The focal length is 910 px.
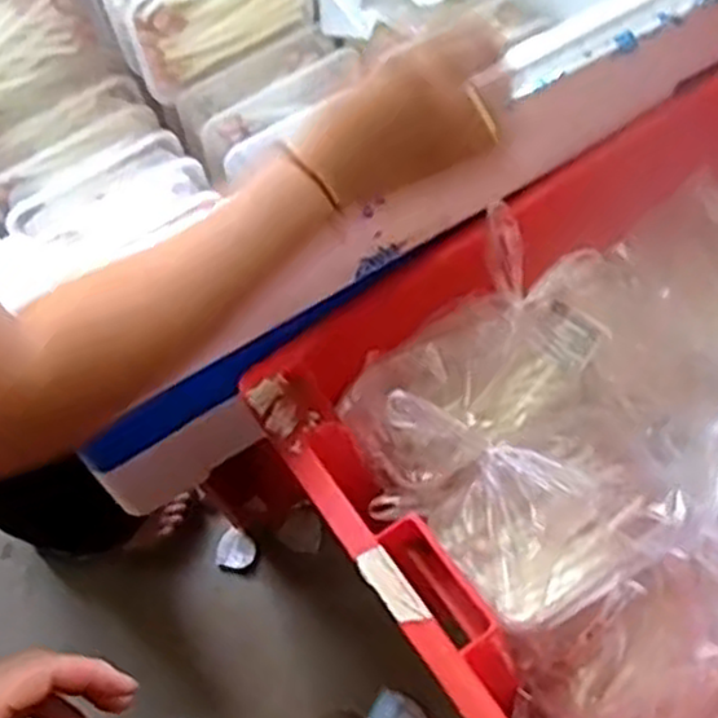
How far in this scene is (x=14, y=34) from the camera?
0.810m

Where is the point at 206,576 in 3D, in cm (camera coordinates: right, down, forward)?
(-23.6, 34.0, 137.3)

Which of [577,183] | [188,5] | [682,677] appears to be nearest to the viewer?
[682,677]

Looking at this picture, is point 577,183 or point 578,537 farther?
point 577,183

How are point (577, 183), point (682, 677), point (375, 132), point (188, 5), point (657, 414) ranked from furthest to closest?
point (577, 183) > point (188, 5) > point (657, 414) > point (682, 677) > point (375, 132)

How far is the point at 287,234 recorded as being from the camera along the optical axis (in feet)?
1.599

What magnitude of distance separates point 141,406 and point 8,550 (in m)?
0.864

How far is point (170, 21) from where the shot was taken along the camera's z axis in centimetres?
78.3

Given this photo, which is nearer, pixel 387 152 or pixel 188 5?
pixel 387 152

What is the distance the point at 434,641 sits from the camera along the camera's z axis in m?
0.535

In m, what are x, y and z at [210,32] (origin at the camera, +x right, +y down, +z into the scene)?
(-0.130, -0.279, 0.823)

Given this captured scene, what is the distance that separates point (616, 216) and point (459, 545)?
396mm

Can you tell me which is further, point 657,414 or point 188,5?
point 188,5

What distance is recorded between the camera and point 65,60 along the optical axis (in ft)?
2.788

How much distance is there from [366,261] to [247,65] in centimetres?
29.5

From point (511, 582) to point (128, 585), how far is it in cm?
90.8

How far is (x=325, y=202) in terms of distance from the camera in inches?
19.42

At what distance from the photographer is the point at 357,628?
132.5cm

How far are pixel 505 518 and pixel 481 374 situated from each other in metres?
0.114

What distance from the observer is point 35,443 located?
420mm

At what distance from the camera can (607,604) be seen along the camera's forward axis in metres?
0.641

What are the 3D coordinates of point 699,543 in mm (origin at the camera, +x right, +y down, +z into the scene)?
(247, 136, 649)

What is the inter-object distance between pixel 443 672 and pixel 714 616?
0.223 metres
